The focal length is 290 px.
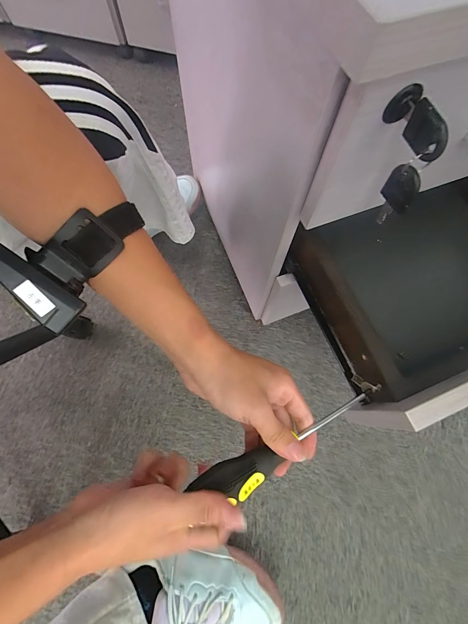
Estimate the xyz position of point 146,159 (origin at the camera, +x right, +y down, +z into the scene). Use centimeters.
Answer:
(-10.4, -18.3, 34.5)

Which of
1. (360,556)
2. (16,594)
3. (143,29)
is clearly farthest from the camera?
(143,29)

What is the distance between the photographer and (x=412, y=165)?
182mm

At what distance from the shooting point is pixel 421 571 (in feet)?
1.65

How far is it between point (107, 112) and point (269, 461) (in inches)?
12.87

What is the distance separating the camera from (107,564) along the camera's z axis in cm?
19.2

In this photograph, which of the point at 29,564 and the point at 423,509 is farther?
the point at 423,509

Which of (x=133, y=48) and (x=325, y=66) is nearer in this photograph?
(x=325, y=66)

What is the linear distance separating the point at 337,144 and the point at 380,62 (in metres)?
0.06

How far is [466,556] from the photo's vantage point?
1.675 ft

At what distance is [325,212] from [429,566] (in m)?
0.65

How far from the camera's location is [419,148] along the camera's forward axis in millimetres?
171

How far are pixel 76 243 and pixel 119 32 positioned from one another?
1053 millimetres

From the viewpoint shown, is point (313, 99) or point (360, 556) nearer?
point (313, 99)

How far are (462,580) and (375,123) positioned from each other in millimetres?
730

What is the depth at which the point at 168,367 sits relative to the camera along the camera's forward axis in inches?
24.26

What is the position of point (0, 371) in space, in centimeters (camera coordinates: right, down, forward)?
(-49.4, 12.6, 60.8)

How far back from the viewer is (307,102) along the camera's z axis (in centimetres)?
19.7

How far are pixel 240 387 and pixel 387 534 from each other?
531 millimetres

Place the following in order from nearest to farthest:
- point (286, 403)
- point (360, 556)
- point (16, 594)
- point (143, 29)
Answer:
point (16, 594)
point (286, 403)
point (360, 556)
point (143, 29)

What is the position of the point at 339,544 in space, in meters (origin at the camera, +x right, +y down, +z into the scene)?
(0.189, 0.415, 0.514)

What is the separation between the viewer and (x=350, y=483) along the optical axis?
547mm

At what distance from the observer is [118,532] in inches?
7.39
